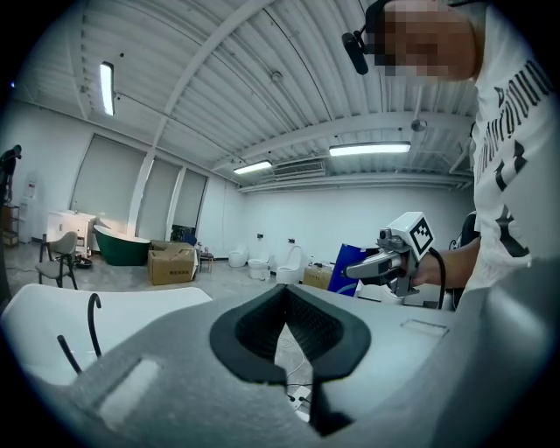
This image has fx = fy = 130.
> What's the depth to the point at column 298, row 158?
9.0 ft
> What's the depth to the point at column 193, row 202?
12.1 ft
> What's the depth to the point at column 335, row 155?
6.5 ft
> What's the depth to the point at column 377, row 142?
4.8 ft
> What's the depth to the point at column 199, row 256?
9.3 ft
